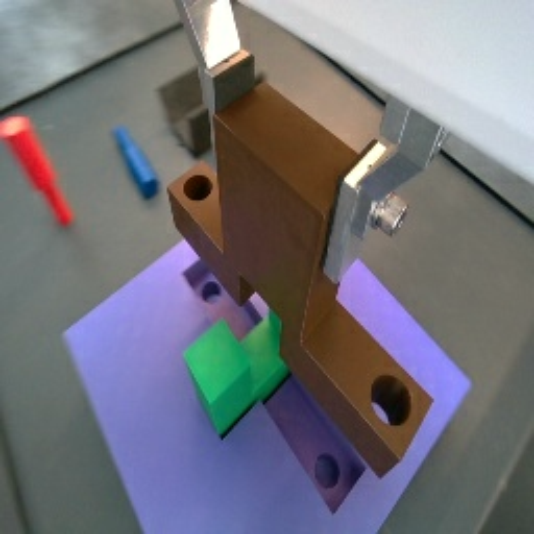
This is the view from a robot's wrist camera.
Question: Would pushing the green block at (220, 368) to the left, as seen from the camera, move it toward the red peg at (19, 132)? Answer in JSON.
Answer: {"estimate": "yes"}

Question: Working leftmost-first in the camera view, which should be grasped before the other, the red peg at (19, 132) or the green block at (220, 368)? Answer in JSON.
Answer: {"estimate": "the red peg"}

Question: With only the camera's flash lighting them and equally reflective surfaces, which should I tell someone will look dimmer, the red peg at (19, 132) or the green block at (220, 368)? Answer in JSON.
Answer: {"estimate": "the red peg"}

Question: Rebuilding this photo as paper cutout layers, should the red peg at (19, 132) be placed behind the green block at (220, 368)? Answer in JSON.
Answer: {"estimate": "yes"}

